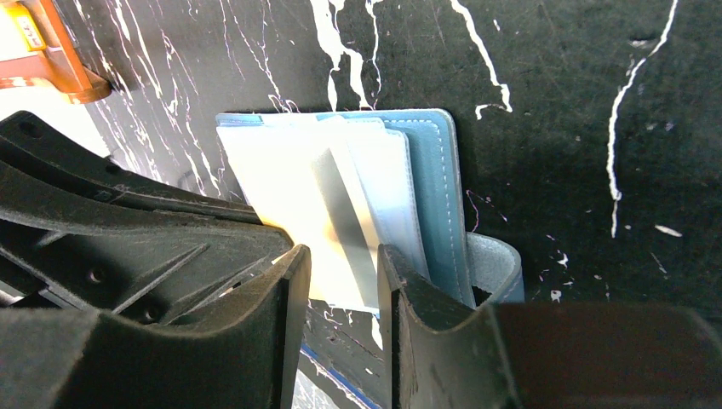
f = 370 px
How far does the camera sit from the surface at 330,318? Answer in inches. approx. 9.4 inches
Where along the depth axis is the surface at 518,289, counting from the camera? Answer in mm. approx. 108 millimeters
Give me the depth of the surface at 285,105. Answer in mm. approx. 160 millimeters
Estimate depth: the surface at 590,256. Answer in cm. approx. 9.4 centimeters
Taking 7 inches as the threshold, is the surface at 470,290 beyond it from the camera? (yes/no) no
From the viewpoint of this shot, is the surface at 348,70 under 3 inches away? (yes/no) no
